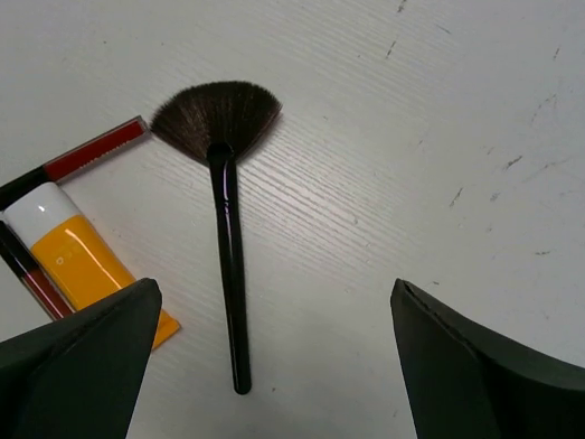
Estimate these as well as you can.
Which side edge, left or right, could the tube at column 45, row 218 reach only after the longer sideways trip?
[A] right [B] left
A
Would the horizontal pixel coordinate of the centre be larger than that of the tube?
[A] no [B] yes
B
